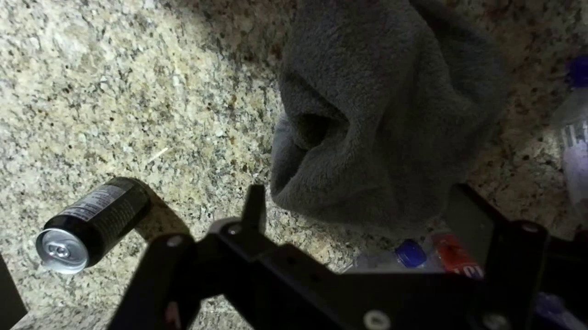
Who is nearer to the camera, point column 434, row 31 or point column 136, row 239? Reply in plain English.
=> When point column 434, row 31 and point column 136, row 239 are compared by distance to the camera, the closer is point column 434, row 31.
If I'm looking through this camera, how far away is the black can located at column 94, row 224? Roughly is fine. Reply in plain English.
=> Relative to the camera, the black can located at column 94, row 224 sits at a depth of 34 cm.
What depth would a depth sensor at the camera report for point column 48, row 158? Roughly is fine. Reply in plain English.
=> Point column 48, row 158 appears at a camera distance of 44 cm.
